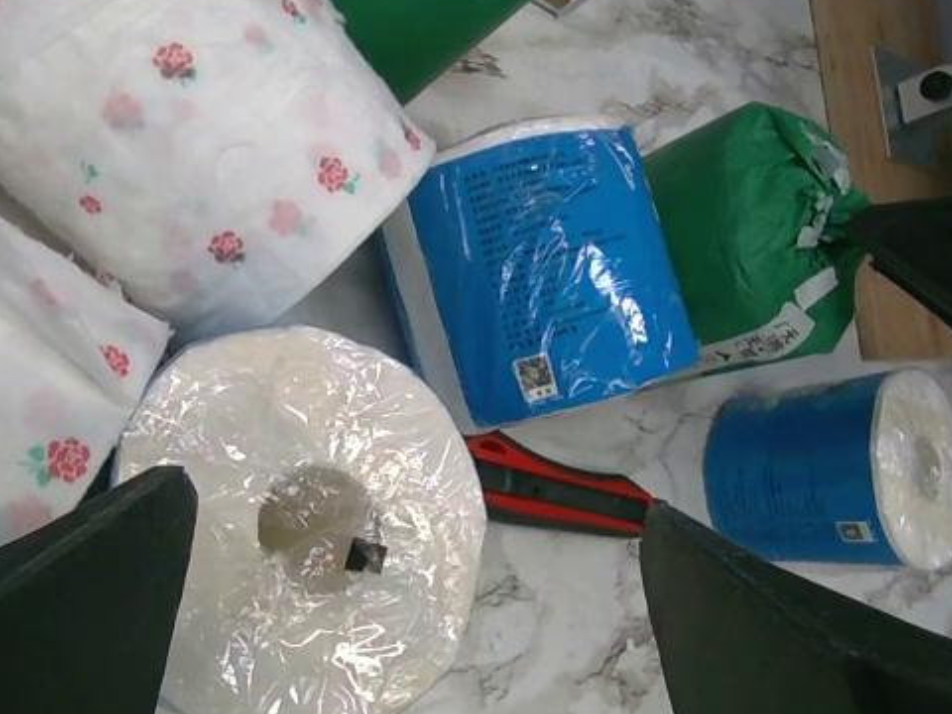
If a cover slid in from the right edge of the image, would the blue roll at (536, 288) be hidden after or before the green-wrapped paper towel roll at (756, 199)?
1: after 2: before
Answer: 1: after
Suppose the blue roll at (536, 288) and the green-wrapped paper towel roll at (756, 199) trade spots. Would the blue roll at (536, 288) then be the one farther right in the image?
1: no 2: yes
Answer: 2: yes
